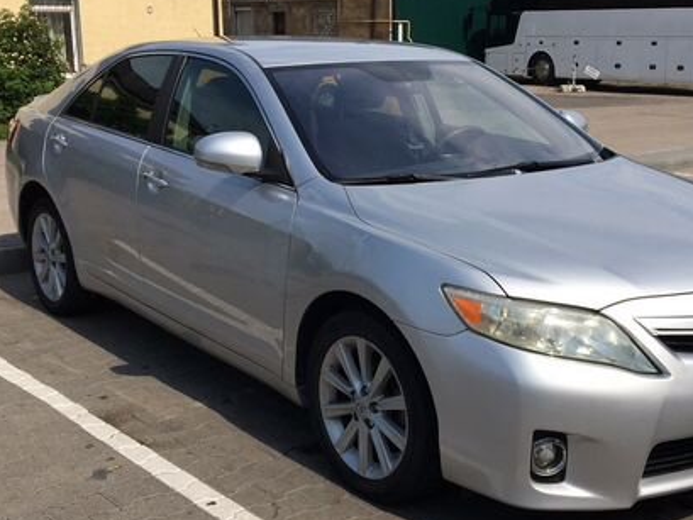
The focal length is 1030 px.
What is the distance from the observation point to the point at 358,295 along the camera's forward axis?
364cm

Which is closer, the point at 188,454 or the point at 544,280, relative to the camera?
the point at 544,280

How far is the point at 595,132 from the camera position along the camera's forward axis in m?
16.1

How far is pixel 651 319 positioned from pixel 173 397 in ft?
8.01

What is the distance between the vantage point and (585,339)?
3.17 meters

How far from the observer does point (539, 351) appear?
317 centimetres

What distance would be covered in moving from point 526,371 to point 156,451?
70.2 inches

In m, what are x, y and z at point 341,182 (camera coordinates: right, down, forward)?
(-0.02, -0.30, 4.02)

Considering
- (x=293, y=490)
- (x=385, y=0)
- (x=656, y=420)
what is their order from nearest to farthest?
(x=656, y=420) < (x=293, y=490) < (x=385, y=0)

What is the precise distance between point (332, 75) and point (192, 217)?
89cm

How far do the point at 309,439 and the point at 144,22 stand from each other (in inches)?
657

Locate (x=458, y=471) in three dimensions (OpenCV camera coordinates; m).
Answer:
(0.37, 0.69, 3.37)

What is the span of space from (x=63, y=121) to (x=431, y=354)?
3.41m

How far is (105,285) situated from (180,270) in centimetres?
91

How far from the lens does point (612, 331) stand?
3.17m

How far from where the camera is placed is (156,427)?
4.49 m

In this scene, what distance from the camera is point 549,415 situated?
3138mm

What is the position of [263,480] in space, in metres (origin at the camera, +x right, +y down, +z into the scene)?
(-0.32, 0.85, 3.98)

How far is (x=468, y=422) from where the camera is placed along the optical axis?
328 centimetres

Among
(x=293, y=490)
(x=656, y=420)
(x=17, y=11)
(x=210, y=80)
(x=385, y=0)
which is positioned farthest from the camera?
(x=385, y=0)

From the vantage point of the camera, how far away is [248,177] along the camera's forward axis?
431 cm

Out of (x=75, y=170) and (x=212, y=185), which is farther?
(x=75, y=170)

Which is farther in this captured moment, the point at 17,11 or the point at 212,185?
the point at 17,11
